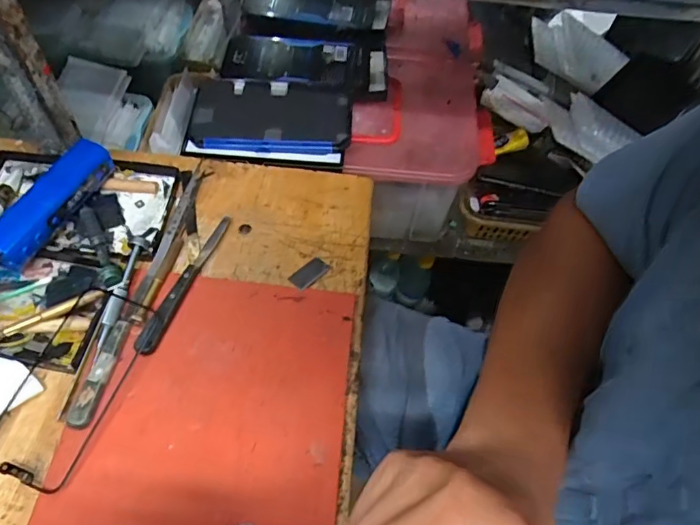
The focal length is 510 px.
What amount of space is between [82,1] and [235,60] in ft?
1.06

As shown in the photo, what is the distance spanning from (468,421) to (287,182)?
0.992 feet

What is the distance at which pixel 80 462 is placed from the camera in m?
0.35

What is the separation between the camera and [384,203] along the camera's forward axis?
25.64 inches

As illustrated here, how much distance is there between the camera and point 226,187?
19.94 inches

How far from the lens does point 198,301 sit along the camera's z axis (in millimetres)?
427

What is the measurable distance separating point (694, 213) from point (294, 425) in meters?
0.29

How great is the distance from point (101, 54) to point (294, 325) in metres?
0.52

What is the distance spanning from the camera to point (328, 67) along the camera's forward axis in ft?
2.04

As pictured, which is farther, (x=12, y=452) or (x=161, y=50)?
(x=161, y=50)

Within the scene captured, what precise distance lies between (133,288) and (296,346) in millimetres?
150

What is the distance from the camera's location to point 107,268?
0.41 m

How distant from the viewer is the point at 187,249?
0.46 m

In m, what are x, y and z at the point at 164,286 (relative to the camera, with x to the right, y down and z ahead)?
(-0.159, 0.021, 0.435)

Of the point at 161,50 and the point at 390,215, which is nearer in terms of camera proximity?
the point at 390,215

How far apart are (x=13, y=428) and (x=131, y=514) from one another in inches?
4.43

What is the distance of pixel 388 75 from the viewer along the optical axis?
0.64m

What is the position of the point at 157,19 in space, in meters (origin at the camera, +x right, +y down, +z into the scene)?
(-0.289, -0.365, 0.761)

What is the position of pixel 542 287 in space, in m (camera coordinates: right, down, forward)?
(0.129, 0.017, 0.351)

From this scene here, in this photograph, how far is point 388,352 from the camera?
0.54 metres

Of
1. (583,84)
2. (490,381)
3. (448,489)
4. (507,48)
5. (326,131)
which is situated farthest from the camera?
(583,84)

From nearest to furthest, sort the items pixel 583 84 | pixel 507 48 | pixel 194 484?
pixel 194 484 < pixel 507 48 < pixel 583 84

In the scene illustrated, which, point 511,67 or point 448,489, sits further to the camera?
point 511,67
